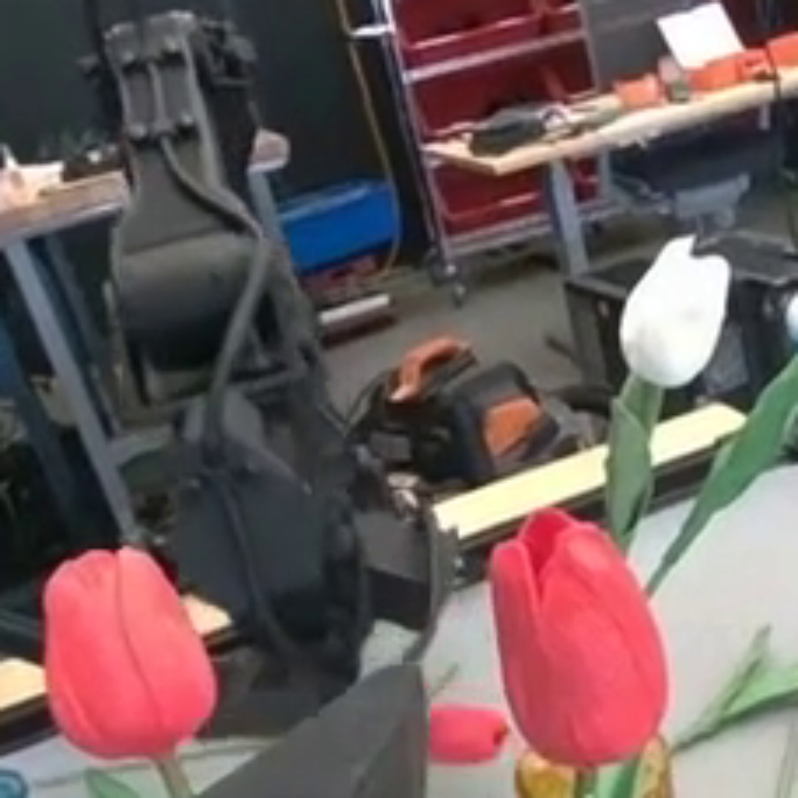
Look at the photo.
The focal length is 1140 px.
Moving at the same steady speed straight from the camera, which could the gripper reach last, the white artificial tulip located at (673,309) or the red flower located at (579,642)?
The white artificial tulip

Would the NumPy slice img[:, img.shape[1] // 2:] include the white artificial tulip located at (673,309)?
Yes

If the red flower located at (579,642) is ranked as more distant from the camera than the white artificial tulip located at (673,309), is that ranking correct or wrong?
Wrong

Would a gripper nudging the white artificial tulip located at (673,309) straight to the image's vertical midline push it right or left?
Left

If the two vertical halves of the frame changed places, would the red flower located at (579,642) be found to the right of the centre line?
No

